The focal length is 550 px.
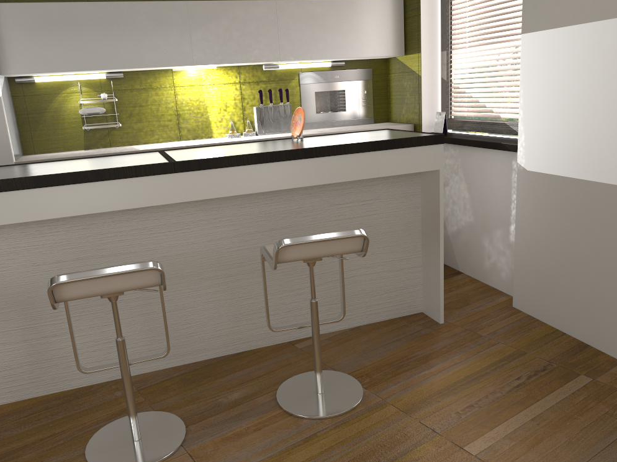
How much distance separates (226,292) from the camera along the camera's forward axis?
3.02 metres

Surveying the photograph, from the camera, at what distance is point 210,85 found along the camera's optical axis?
432 cm

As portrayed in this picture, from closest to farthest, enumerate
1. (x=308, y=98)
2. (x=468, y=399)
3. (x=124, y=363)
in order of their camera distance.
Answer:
(x=124, y=363) < (x=468, y=399) < (x=308, y=98)

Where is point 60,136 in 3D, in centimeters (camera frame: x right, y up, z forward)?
(-181, 69, 404)

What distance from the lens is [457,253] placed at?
13.8 ft

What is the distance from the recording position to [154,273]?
2043 mm

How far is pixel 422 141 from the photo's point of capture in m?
3.00

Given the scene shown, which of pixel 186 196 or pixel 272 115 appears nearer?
pixel 186 196

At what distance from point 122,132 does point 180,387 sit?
221 cm

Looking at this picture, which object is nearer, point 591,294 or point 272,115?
point 591,294

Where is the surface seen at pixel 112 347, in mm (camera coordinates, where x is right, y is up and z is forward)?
(-1022, -609, 2877)

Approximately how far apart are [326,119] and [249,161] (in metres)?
2.13

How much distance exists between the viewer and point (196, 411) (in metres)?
2.57

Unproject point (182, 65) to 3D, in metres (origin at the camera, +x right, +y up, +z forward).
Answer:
(-0.89, 1.17, 3.90)

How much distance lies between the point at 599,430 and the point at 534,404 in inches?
10.9

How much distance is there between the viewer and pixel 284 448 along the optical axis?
226 centimetres

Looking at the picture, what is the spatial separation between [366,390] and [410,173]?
4.28ft

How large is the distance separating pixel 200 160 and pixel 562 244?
199 centimetres

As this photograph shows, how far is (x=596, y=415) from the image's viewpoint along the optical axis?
234cm

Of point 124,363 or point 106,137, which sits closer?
point 124,363

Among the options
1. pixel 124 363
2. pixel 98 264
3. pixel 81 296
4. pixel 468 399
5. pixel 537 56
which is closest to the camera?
pixel 81 296

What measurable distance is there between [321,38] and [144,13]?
1.29m

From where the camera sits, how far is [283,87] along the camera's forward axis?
4520 millimetres
